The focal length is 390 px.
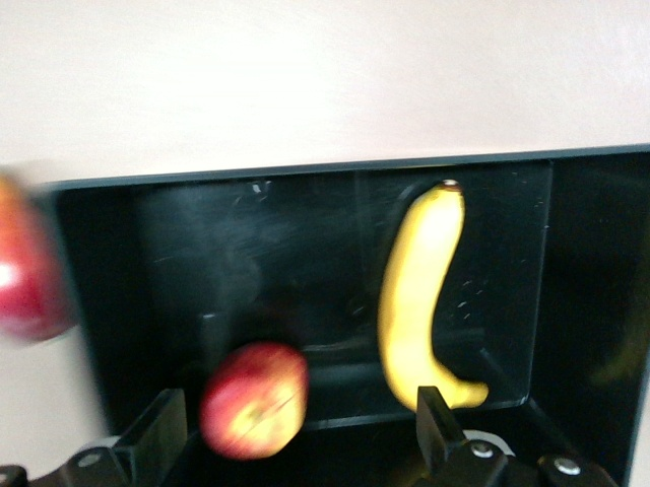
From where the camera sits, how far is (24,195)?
0.259m

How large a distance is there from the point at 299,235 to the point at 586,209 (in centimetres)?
20.5

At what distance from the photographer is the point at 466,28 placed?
26.3cm

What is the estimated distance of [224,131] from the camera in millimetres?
270

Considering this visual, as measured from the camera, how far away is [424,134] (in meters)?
0.281

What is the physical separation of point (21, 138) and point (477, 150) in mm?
315

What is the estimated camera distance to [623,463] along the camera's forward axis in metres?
0.259

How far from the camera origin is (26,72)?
0.820 feet

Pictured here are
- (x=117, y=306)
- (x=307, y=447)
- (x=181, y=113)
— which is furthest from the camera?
(x=307, y=447)

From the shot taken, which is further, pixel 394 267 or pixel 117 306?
pixel 394 267

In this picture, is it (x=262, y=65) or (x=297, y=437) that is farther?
(x=297, y=437)

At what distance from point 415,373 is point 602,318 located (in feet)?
0.440

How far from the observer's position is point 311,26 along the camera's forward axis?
256 mm

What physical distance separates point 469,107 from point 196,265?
22.9 cm

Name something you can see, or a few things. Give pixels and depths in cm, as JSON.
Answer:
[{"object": "red fruit", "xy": [31, 284], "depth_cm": 23.8}, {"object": "banana", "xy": [423, 294], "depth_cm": 27.9}, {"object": "box floor", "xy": [254, 254], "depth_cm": 29.5}]

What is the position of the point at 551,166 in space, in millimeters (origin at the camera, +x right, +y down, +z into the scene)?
(169, -61, 294)

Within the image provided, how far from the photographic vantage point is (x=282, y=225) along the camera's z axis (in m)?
0.290

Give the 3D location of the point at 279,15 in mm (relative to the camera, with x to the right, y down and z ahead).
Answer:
(-31, -150, 252)
